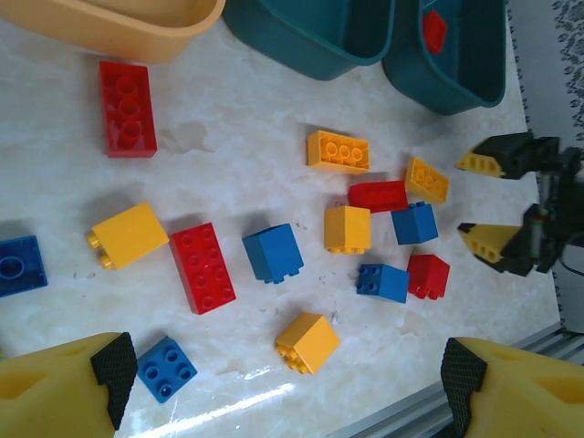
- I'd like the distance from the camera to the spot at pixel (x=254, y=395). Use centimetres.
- Its depth is about 29.7 centimetres.
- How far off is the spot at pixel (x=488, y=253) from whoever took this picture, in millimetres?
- Around 373 millimetres.
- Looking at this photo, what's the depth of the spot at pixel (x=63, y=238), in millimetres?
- The depth is 241 millimetres.
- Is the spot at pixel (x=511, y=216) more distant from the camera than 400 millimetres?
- Yes.
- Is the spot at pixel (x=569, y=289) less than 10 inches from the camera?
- No.
